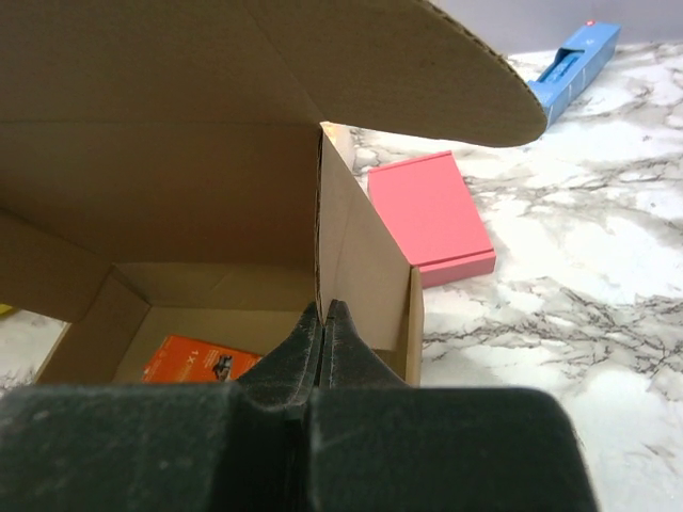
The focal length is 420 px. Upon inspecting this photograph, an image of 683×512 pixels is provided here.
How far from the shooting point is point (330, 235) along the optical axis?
13.8cm

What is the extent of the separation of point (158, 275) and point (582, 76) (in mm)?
445

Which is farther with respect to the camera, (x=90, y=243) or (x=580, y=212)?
(x=580, y=212)

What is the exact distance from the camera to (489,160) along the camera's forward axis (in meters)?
0.409

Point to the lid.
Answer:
(160,107)

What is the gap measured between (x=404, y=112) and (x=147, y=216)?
17.2cm

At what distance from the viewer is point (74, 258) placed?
0.301 metres

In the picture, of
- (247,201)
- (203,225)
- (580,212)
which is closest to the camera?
(247,201)

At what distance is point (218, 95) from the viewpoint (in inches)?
4.79

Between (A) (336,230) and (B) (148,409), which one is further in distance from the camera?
(A) (336,230)

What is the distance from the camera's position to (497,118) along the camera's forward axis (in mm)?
108

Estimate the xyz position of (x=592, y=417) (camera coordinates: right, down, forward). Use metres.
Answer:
(0.152, 0.098, 0.254)

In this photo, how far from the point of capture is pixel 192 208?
8.29 inches

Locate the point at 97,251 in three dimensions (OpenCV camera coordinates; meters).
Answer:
(-0.182, -0.005, 0.307)

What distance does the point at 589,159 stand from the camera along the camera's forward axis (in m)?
0.381

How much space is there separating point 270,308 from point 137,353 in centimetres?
12.6

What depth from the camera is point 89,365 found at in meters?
0.330
